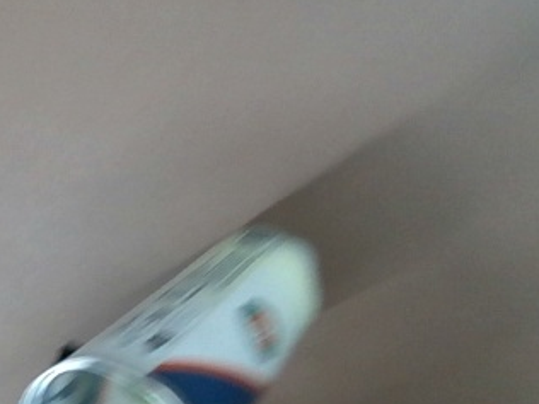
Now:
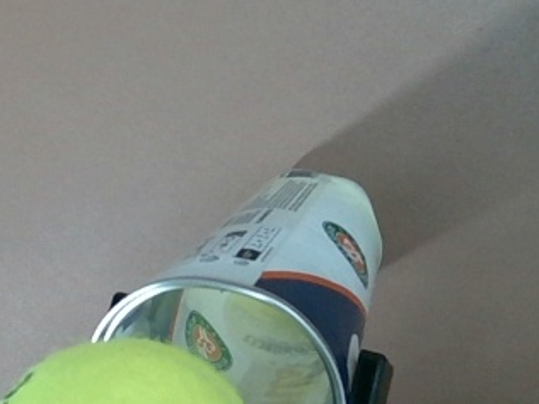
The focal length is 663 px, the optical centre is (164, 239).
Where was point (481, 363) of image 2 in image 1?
[392, 400]
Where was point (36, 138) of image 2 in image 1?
[29, 163]
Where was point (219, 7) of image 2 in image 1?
[209, 77]
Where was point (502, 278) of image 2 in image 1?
[417, 335]
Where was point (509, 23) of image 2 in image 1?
[450, 132]
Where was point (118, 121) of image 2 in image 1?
[107, 160]
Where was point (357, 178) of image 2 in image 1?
[310, 238]
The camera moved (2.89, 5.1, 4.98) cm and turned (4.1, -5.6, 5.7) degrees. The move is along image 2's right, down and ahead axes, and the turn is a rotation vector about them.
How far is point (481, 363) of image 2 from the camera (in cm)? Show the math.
Same point in image 1: (392, 400)
Lens distortion: small
Without the rotation = (392, 400) rotated by (-4.1, 5.6, -5.7) degrees = (491, 431)
Parallax in y = 431 - 363 = 68 px
Pixels from centre = 431 - 239 = 192 px
Depth = (focal length * move down - pixels from centre * move ahead) / parallax = (663 * 5.1 - 192 * 4.98) / 68 = (3381.3 - 956.16) / 68 = 2425.14 / 68 = 35.7 cm
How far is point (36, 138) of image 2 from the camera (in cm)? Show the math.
Same point in image 1: (29, 163)
Lens distortion: small
Without the rotation = (29, 163) rotated by (-4.1, 5.6, -5.7) degrees = (91, 222)
Parallax in y = 222 - 138 = 84 px
Pixels from centre = 222 - 239 = -17 px
Depth = (focal length * move down - pixels from centre * move ahead) / parallax = (663 * 5.1 - (-17) * 4.98) / 84 = (3381.3 - (-84.66)) / 84 = 3465.96 / 84 = 41.3 cm
